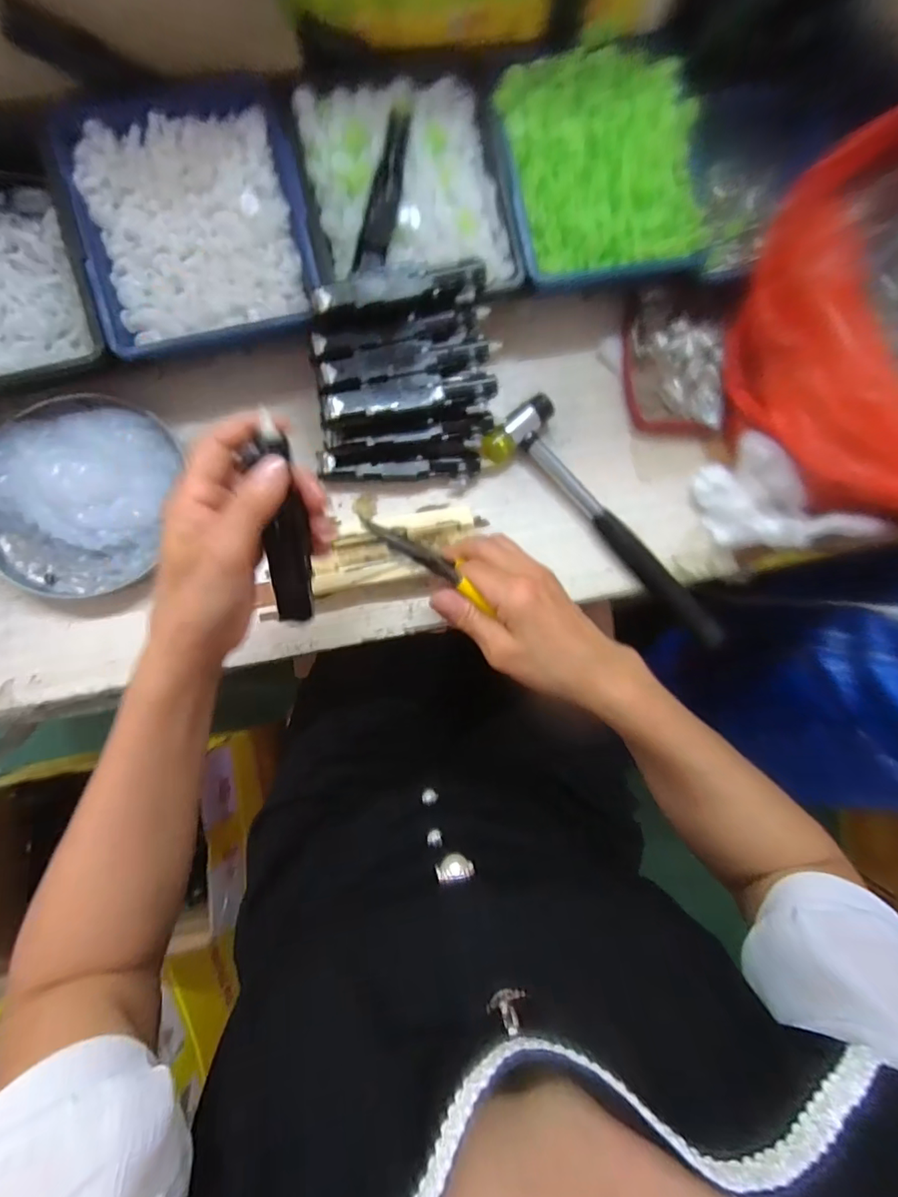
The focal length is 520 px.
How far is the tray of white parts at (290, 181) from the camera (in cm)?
36.4
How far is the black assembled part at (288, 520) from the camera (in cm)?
28.9
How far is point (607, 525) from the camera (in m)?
0.39
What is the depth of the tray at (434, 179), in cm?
37.0
